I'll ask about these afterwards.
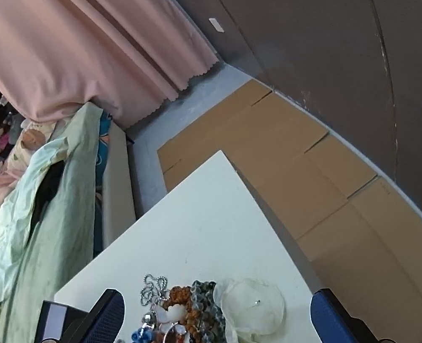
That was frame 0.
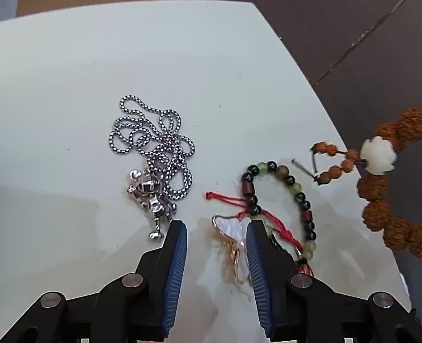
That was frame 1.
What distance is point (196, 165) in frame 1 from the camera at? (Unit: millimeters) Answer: about 165 mm
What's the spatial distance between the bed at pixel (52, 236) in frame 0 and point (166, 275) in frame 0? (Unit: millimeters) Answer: about 490 mm
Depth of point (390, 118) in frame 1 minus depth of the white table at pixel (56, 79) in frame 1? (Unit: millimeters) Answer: about 308 mm
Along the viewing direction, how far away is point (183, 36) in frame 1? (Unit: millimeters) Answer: about 200 mm
